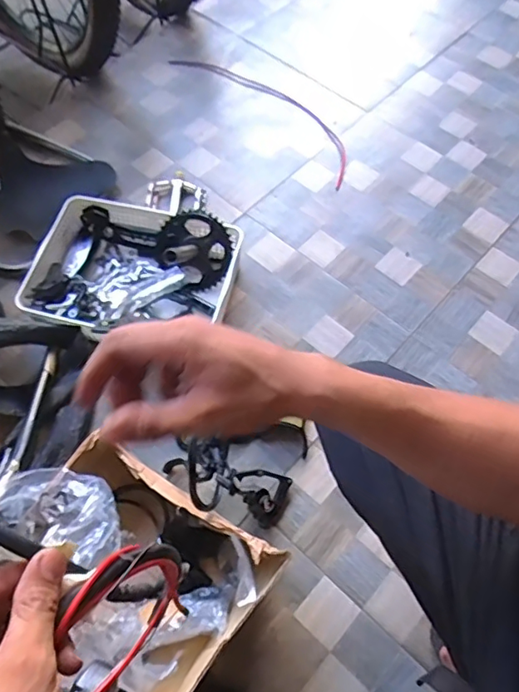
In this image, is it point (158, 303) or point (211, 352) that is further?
point (158, 303)

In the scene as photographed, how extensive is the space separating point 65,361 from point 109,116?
1.937 ft

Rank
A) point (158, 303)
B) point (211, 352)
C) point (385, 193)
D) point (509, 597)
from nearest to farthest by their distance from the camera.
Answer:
point (211, 352)
point (509, 597)
point (158, 303)
point (385, 193)

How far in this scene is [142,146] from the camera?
3.711 feet

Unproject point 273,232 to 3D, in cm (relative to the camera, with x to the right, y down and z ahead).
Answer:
(2.6, -21.9, 103.3)

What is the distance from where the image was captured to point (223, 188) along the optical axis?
3.578 feet

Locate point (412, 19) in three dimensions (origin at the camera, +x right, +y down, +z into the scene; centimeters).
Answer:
(38.4, -81.6, 133.9)

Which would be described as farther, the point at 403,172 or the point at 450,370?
the point at 403,172

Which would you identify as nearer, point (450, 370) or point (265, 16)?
point (450, 370)

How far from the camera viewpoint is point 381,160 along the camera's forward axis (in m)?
1.120

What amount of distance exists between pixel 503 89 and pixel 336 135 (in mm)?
427

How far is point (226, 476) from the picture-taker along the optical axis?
741 millimetres

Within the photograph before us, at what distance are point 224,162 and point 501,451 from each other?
0.907 metres

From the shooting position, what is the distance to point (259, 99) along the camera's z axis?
3.952ft

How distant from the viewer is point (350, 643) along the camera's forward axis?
2.323 feet

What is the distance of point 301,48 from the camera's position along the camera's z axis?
4.342 feet

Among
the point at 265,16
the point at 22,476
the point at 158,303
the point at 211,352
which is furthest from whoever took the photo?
the point at 265,16

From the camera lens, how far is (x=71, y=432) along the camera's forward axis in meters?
0.824

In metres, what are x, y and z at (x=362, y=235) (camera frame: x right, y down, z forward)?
(0.199, -0.213, 1.036)

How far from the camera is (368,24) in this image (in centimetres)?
132.7

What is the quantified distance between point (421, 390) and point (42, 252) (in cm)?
75.5

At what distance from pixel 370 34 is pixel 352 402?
1268mm

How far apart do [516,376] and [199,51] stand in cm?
104.7
